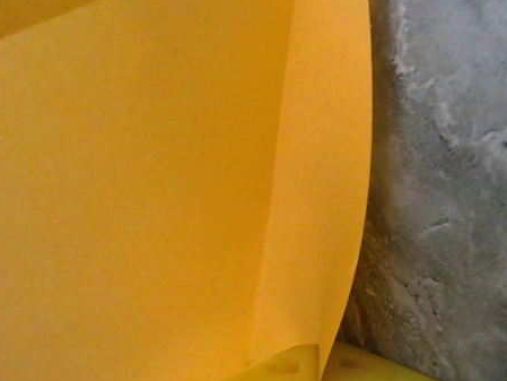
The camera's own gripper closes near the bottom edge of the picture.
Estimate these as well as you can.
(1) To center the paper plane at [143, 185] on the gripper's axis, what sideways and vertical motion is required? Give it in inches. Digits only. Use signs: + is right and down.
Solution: -1.3, -1.5
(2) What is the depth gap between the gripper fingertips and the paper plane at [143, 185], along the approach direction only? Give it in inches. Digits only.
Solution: 0.3
